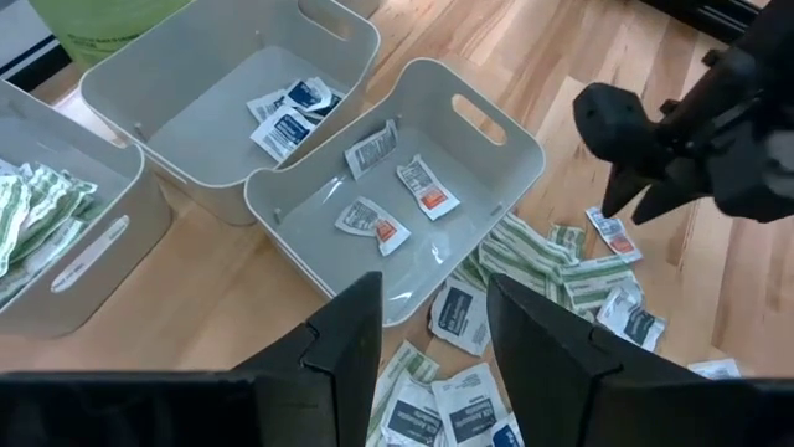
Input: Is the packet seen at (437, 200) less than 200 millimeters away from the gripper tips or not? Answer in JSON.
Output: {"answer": false}
